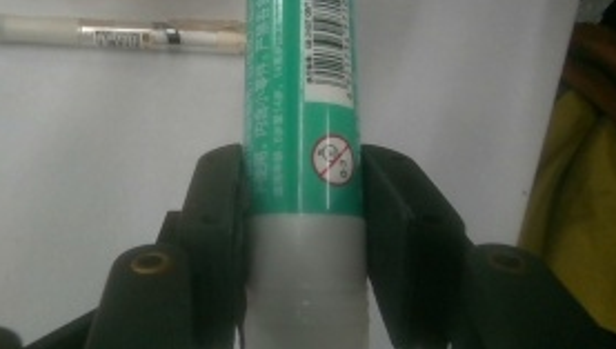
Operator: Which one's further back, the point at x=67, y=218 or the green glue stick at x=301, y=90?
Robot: It's the point at x=67, y=218.
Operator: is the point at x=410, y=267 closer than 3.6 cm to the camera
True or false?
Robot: False
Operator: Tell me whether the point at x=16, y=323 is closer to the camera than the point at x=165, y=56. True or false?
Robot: True
